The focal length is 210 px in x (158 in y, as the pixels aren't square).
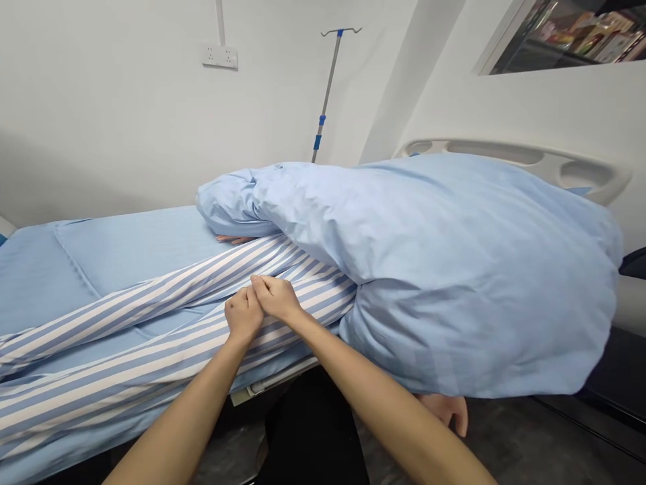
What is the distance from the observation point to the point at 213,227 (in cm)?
67.0

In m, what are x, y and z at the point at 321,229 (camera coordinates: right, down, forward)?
(-0.007, -0.032, 0.398)

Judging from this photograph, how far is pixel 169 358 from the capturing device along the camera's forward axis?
283 millimetres

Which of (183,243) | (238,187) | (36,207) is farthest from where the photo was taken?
(36,207)

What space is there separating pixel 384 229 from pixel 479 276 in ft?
0.457

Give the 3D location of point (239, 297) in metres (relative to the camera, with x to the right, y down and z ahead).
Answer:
(-0.144, 0.125, 0.337)

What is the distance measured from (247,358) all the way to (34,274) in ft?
2.255

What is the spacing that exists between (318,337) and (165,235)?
727 mm

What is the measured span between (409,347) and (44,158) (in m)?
2.424

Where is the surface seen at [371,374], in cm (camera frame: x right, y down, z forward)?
(5.4, 20.5, 26.7)

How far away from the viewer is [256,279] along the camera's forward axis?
13.43 inches

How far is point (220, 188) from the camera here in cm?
58.7

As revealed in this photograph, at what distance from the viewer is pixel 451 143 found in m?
1.263

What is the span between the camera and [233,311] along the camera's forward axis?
0.320m

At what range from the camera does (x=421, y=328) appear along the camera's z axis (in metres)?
0.328

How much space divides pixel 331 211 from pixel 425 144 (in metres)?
1.215

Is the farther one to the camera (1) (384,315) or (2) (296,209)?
(2) (296,209)

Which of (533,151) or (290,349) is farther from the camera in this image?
(533,151)

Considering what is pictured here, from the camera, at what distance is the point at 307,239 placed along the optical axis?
0.422 m

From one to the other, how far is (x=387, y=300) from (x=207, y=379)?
10.77 inches

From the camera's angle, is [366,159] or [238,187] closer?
[238,187]

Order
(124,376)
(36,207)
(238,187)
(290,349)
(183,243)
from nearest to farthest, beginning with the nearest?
1. (124,376)
2. (290,349)
3. (238,187)
4. (183,243)
5. (36,207)

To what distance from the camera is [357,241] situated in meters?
0.356
